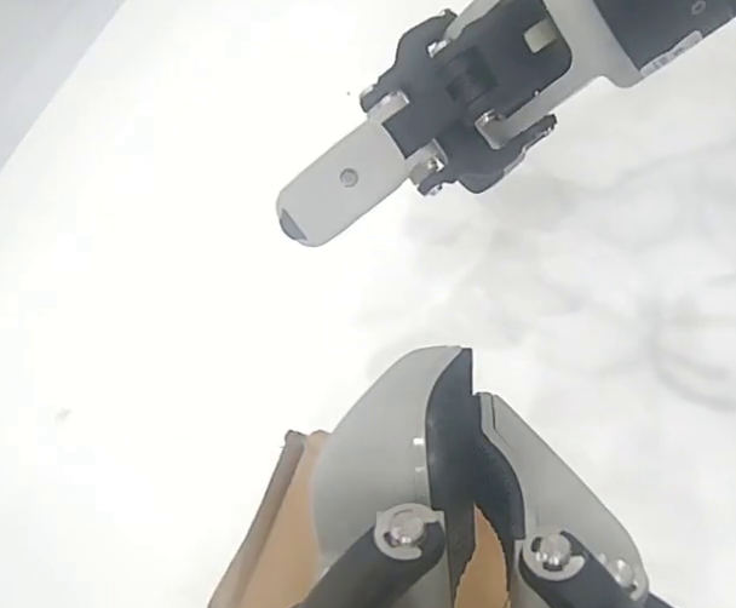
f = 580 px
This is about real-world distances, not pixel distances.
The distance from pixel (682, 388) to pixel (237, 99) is 34.7 cm.
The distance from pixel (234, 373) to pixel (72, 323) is 12.6 cm.
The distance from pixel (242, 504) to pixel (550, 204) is 21.6 cm.
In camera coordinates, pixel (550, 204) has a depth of 30.4 cm.
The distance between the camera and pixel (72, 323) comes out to 38.4 cm.
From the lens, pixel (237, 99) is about 43.7 cm away.
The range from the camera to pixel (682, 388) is 22.9 cm.
